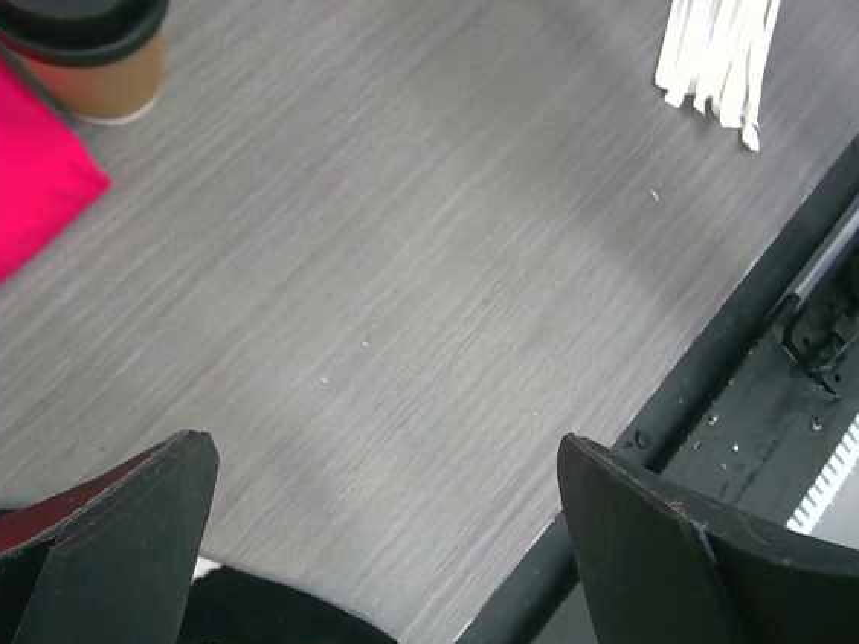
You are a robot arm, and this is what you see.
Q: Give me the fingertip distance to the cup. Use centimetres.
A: 23.6
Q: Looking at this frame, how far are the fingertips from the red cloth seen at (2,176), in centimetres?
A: 28.6
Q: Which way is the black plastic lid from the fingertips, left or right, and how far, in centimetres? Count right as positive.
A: -14.4
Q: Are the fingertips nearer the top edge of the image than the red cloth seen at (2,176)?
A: no
